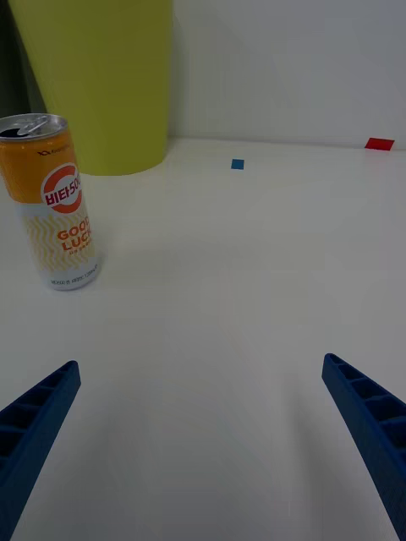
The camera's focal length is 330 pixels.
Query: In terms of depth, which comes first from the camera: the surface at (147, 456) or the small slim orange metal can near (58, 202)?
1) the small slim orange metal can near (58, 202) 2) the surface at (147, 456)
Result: 2
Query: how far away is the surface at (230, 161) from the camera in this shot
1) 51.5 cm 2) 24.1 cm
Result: 1
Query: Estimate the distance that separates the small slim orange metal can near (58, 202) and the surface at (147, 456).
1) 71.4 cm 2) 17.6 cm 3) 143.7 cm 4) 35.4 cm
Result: 2
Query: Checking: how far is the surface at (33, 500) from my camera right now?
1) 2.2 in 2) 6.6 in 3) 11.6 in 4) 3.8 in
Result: 2
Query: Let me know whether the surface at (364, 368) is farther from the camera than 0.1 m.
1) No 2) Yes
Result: 2
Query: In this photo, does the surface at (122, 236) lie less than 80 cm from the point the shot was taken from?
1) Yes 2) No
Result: 1
